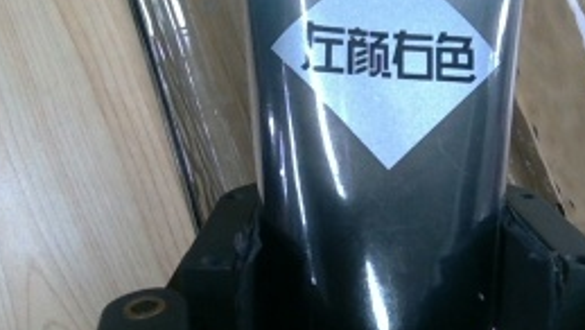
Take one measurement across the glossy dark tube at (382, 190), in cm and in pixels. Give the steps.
Physical size ≈ 4.0 cm
Endpoints: (260, 190), (502, 190)
Size in pixels = 502 - 260 = 242 px
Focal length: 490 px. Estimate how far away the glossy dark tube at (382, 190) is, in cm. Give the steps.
Distance = focal length × physical size / size in pixels = 490 × 4.0 / 242 = 8.1 cm
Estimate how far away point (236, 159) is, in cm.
23.7
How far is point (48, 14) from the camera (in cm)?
24.8
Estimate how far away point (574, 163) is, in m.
0.21
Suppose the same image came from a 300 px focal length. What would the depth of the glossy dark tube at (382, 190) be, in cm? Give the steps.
Distance = focal length × physical size / size in pixels = 300 × 4.0 / 242 = 5.0 cm
